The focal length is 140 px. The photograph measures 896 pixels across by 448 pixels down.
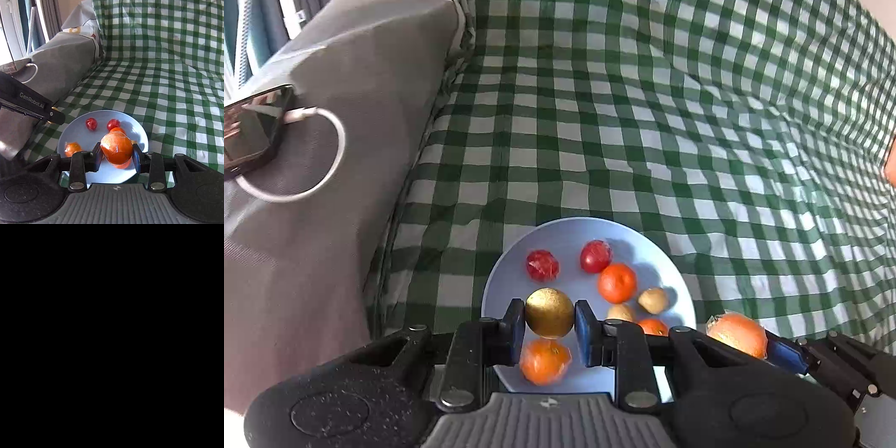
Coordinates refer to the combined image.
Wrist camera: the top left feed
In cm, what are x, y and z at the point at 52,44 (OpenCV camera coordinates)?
(-22.2, -24.9, 42.6)

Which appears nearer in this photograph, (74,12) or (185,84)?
(185,84)

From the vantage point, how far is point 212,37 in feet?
1.378

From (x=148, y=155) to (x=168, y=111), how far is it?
0.307 m

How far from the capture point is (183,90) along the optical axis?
425 mm

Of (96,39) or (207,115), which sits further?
(96,39)

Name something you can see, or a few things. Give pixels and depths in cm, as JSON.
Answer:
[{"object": "large wrapped orange", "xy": [116, 149], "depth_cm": 11.6}]

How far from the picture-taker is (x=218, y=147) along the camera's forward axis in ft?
0.839

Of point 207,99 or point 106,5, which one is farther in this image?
point 106,5

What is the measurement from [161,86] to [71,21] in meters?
0.603

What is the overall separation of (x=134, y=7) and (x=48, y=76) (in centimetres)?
48.8

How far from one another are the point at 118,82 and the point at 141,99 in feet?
0.388

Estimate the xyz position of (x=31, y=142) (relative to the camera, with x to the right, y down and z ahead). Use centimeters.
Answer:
(-21.3, 8.0, 30.9)

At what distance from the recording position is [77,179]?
0.208ft

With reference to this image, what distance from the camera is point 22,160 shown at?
0.917 feet

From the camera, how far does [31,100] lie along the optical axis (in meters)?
0.115

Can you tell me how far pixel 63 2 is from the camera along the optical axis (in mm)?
730

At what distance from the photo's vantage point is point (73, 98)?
0.437 m
